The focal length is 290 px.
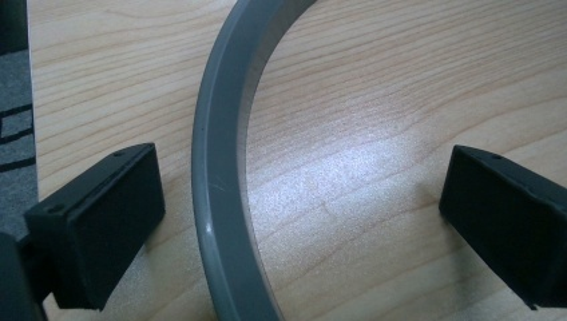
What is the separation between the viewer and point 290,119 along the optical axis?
0.109m

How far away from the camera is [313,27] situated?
0.419 ft

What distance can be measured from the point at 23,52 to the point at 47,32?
1073 mm

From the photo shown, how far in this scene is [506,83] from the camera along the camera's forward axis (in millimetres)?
118

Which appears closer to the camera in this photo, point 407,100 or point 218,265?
point 218,265

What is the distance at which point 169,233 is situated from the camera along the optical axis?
0.302 ft

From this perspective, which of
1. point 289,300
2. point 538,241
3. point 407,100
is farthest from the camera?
point 407,100

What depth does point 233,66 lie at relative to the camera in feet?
0.306

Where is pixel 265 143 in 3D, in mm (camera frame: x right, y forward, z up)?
(-6, 105, 6)

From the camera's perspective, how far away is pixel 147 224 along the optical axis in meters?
0.077

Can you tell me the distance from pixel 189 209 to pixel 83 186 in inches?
1.51

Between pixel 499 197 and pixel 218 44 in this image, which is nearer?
pixel 499 197

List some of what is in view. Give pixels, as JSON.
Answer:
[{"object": "grey ring", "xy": [218, 201]}]

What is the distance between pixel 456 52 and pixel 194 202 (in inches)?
4.86

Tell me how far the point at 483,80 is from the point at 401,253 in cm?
8.1

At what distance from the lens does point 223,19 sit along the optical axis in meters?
0.129

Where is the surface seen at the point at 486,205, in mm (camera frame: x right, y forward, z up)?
(51, 71, -11)

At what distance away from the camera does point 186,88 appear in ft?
0.374
